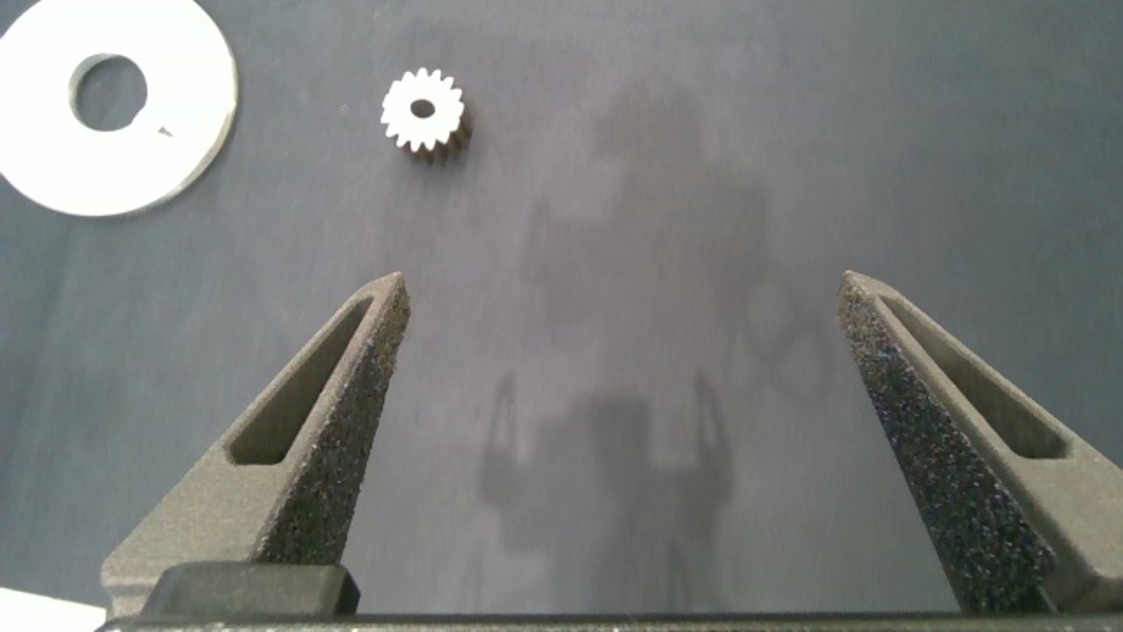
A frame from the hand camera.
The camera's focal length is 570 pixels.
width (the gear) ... 42 mm
